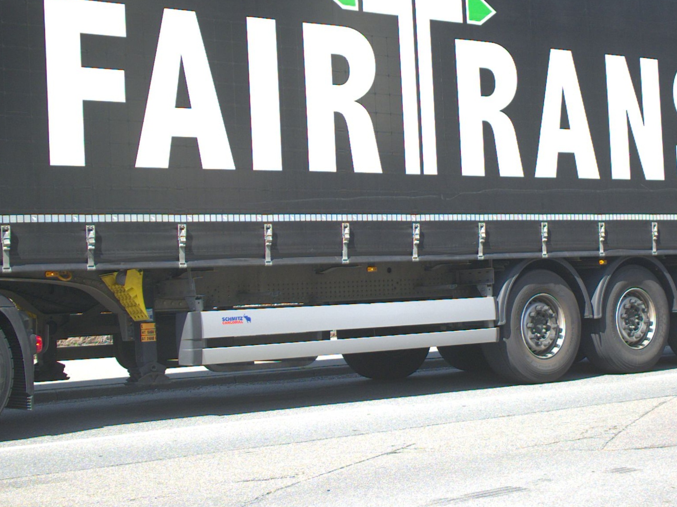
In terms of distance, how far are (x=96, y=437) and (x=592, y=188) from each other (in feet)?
18.6

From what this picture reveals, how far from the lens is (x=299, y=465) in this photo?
9.30m

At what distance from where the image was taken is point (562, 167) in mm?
13994

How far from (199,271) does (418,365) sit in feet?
14.8

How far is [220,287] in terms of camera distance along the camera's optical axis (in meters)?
12.3

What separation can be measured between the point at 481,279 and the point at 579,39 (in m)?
2.40

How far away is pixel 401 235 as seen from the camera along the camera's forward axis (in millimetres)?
12801

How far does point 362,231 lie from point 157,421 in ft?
7.25

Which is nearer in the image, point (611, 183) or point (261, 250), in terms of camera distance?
point (261, 250)

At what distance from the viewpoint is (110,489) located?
857 cm

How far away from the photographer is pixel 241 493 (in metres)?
8.45

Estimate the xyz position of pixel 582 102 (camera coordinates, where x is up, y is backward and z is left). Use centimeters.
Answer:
(140, -1424, -227)

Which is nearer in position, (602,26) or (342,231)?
(342,231)

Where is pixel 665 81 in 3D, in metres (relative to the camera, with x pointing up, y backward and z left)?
(1.68, -14.99, -3.21)

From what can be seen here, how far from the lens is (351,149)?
40.3 feet

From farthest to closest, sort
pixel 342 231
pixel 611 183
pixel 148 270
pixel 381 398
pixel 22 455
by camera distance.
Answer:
1. pixel 611 183
2. pixel 381 398
3. pixel 342 231
4. pixel 148 270
5. pixel 22 455

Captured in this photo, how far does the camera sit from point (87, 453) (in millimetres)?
9886

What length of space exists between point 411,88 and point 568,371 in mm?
3133

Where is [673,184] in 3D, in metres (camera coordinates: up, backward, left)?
(0.68, -15.01, -3.29)

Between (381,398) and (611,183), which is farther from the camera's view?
(611,183)

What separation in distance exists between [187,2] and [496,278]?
393 cm

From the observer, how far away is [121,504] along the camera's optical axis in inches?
316

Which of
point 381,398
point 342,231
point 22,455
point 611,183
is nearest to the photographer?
point 22,455
